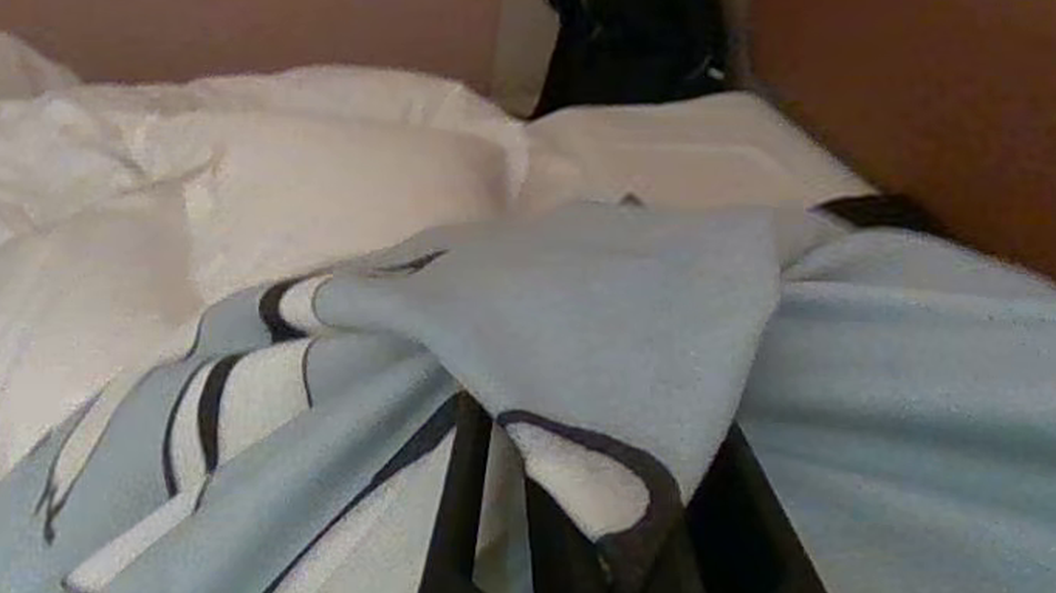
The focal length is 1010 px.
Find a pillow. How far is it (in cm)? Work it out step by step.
Position in the image: (709, 152)
Edges: (530, 155), (824, 148)
Size in pixels = sqrt((824 - 530)^2 + (155 - 148)^2) = 294 px
Real size: about 41.8 cm
Distance = focal length * real size / size in pixels = 1010 * 41.8 / 294 = 143.6 cm
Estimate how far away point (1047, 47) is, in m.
1.011
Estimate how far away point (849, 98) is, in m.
1.377
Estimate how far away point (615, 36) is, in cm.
176.3
